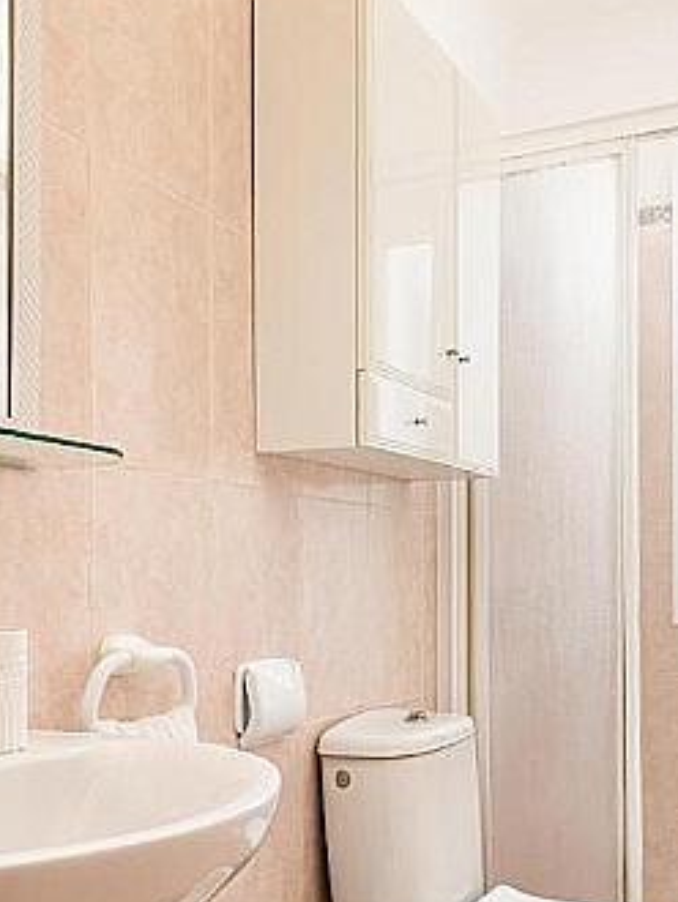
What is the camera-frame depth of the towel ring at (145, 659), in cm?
146.6
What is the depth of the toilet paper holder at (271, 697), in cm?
179.6
